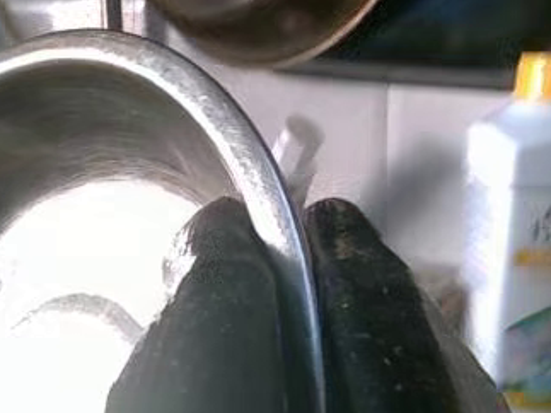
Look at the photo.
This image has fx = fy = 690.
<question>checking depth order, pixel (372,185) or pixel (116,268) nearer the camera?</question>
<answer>Pixel (116,268)</answer>
